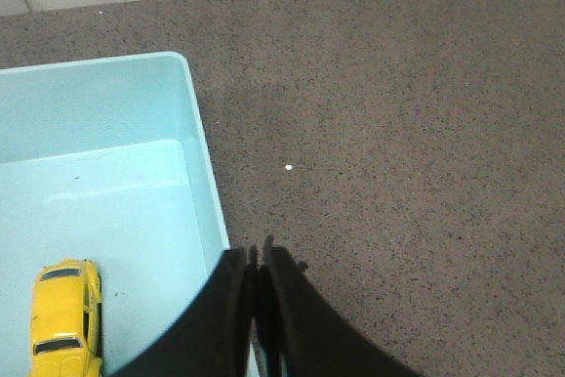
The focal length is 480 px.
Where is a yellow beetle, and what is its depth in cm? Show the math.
Location: (63, 335)
Edges: (30, 335), (101, 341)
Span in the image = sqrt((101 - 30)**2 + (341 - 335)**2) = 71 px
Real span ~ 5.0 cm
Depth = focal length * real span / span in the image = 480 * 5.0 / 71 = 33.8 cm
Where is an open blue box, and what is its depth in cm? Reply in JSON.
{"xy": [88, 181], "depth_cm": 41.9}
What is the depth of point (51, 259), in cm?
38.1
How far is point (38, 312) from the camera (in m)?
0.32
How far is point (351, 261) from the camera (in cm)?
40.0
